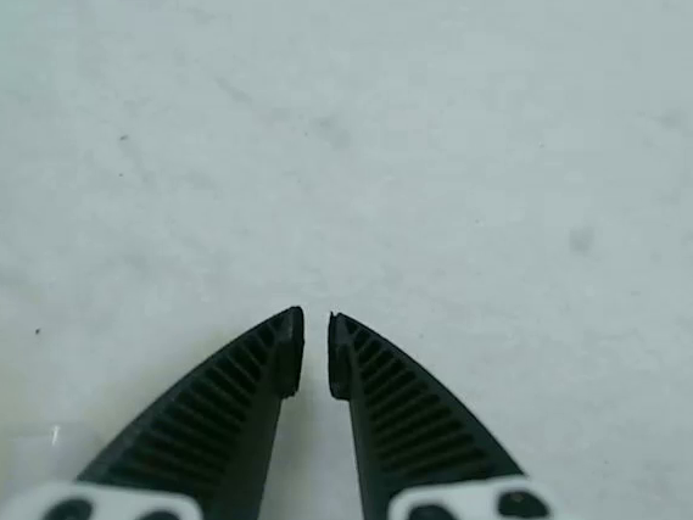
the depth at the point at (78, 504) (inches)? 2.9in
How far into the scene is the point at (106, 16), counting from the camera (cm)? 19.0cm
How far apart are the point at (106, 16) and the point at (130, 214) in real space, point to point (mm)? 74mm
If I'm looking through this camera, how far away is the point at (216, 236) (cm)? 17.2cm
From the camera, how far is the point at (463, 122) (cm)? 19.4cm
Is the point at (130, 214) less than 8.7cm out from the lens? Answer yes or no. No
